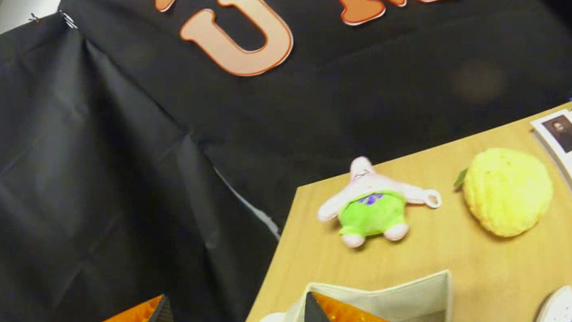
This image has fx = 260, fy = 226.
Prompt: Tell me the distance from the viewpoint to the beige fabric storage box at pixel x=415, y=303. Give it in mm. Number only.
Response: 257

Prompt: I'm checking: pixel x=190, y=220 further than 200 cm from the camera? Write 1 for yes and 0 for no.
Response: 0

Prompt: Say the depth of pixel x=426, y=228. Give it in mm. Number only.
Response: 454

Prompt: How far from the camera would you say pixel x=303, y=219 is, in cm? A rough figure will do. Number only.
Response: 70

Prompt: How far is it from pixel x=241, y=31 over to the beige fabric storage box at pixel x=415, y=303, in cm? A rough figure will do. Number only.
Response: 76

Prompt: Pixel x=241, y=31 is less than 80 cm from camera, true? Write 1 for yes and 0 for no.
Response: 1

